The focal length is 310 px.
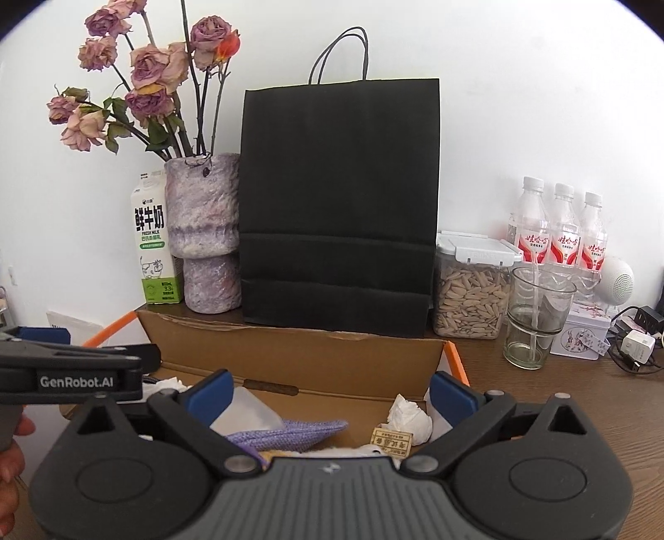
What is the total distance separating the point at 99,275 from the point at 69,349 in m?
0.73

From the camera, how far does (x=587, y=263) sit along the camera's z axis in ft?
1.17

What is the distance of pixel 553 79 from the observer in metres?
0.30

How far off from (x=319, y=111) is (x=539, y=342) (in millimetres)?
385

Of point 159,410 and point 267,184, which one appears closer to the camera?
point 159,410

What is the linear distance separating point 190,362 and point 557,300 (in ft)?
1.36

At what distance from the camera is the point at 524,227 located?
1.201ft

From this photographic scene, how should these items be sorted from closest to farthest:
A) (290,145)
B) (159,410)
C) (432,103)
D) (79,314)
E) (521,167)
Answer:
(159,410) < (432,103) < (290,145) < (521,167) < (79,314)

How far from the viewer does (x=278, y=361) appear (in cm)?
28.4

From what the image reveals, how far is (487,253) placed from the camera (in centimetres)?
33.3

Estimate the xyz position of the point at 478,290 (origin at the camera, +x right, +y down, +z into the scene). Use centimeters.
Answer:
(18.3, -1.3, 35.8)

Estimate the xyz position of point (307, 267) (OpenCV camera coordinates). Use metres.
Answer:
(-0.032, -0.042, 0.393)

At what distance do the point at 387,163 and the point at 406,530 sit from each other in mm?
348

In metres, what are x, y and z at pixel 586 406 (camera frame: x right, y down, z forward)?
(0.281, 0.118, 0.240)

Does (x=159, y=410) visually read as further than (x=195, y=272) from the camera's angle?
No

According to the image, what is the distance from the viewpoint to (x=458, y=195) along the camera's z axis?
0.42m

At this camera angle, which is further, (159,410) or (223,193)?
(223,193)

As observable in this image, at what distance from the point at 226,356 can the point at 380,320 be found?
0.651 ft

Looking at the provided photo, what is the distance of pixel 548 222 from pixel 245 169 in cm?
43.0

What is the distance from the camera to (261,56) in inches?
15.13

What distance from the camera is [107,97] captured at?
449 mm

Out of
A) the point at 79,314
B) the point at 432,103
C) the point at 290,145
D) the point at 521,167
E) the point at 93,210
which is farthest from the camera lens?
the point at 79,314

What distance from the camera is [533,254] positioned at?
367 mm
